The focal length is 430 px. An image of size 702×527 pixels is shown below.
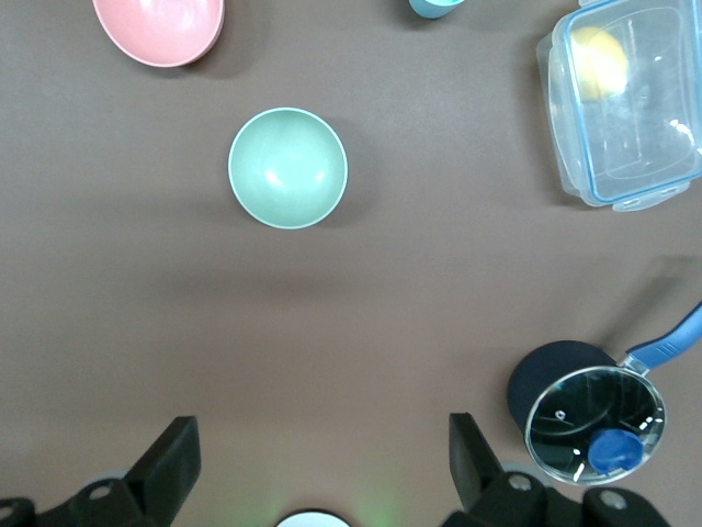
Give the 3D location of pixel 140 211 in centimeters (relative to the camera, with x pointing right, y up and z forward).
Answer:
(-27.5, 7.0, 54.6)

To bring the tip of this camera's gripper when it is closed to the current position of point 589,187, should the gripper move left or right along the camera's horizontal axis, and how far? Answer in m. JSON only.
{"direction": "right", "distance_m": 0.268}

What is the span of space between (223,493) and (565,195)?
2.173 ft

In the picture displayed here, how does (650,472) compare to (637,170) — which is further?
(650,472)

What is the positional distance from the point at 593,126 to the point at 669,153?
0.297 feet

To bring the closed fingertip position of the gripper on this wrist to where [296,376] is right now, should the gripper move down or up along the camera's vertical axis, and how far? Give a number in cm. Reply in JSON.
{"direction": "down", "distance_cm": 9.8}

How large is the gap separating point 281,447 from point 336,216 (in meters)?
0.359

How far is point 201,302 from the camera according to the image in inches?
22.75

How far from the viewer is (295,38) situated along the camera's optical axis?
0.489 m

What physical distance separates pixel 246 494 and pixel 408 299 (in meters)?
0.408

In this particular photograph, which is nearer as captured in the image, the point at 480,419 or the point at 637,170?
the point at 637,170

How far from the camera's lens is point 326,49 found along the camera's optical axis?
1.614 feet

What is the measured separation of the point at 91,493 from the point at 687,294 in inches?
27.04

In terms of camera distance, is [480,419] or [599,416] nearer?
[599,416]

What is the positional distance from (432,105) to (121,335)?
51.8 cm

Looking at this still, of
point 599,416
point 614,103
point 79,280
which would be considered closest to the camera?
point 614,103

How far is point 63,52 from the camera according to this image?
496mm

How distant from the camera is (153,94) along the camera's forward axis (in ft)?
1.666

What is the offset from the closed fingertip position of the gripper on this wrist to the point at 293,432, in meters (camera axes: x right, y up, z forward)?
(-0.079, -0.188, 0.466)

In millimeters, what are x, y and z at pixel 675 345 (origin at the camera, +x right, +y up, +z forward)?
(381, -95, 499)

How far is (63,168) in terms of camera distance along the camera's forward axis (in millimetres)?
533

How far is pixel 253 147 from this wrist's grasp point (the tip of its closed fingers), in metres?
0.406

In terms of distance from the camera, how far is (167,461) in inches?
4.85

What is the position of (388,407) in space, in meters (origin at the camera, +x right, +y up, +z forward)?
(0.051, -0.207, 0.616)

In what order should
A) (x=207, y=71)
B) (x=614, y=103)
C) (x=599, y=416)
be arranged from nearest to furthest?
(x=614, y=103) → (x=207, y=71) → (x=599, y=416)

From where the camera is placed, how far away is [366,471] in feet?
2.121

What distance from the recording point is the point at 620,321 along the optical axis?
1.886 ft
